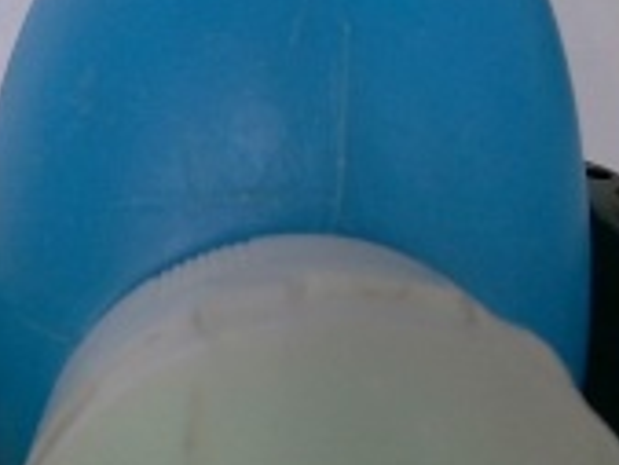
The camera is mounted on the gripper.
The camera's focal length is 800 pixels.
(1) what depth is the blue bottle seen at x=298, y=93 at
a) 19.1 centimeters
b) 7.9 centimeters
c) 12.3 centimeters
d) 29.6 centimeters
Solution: b
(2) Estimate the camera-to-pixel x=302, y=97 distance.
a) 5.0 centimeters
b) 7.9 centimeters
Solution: b
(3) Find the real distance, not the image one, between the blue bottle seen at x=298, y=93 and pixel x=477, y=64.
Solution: 2.1 centimeters
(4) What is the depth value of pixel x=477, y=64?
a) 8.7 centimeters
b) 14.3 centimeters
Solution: a
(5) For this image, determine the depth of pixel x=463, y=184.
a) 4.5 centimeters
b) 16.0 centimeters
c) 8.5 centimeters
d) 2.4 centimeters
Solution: c
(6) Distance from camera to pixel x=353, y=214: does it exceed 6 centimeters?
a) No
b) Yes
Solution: b
